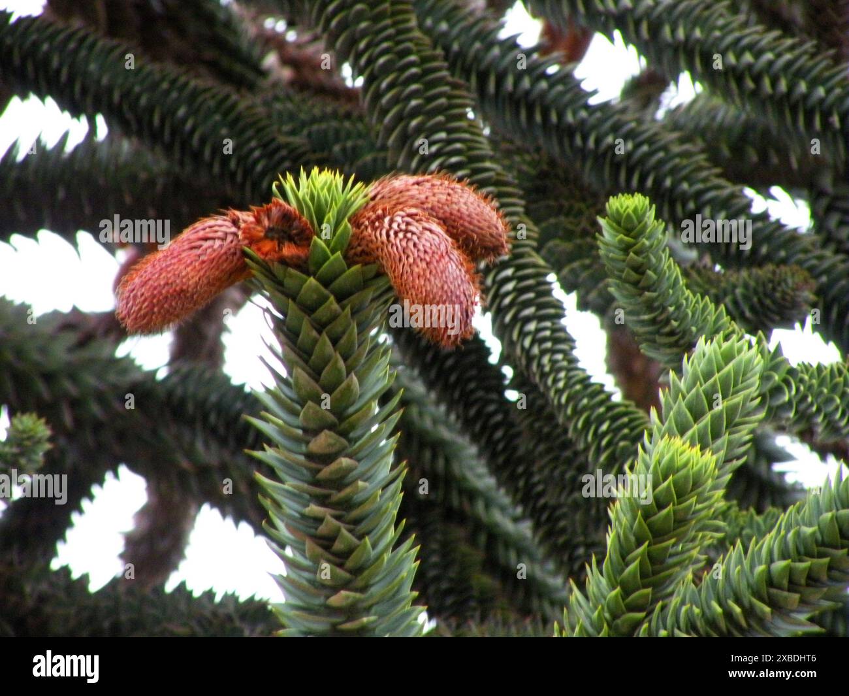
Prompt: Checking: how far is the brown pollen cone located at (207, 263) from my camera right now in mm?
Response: Approx. 793 mm

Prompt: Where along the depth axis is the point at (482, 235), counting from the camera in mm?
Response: Approx. 835 mm

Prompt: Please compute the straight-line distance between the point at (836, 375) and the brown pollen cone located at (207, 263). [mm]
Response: Approx. 491 mm

